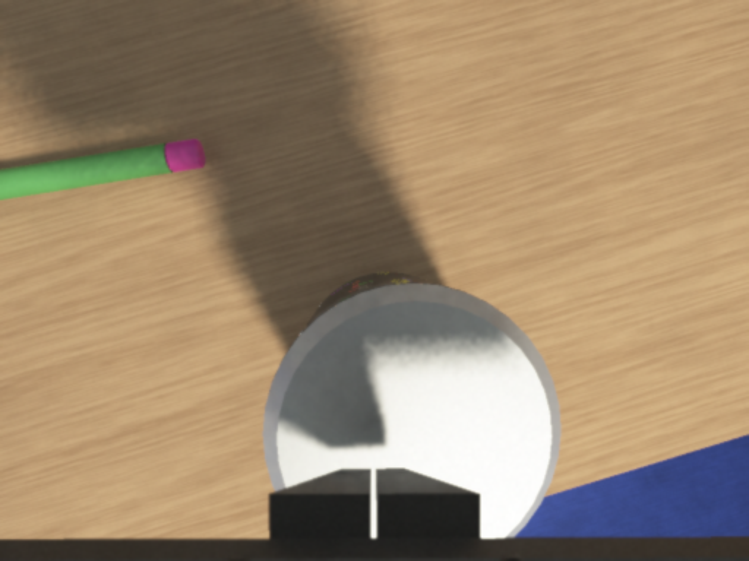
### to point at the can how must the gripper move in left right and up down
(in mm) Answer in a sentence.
Move 11 mm right and 16 mm up to align with the can.

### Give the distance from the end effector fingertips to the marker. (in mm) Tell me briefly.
Something like 173 mm.

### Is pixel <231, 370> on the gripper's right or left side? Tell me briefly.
Confirmed: left.

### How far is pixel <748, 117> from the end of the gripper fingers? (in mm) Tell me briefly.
About 237 mm from pixel <748, 117>.

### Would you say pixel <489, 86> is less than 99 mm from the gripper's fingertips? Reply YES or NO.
NO

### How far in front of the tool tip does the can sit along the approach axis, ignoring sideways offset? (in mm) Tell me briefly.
About 9 mm along the axis.

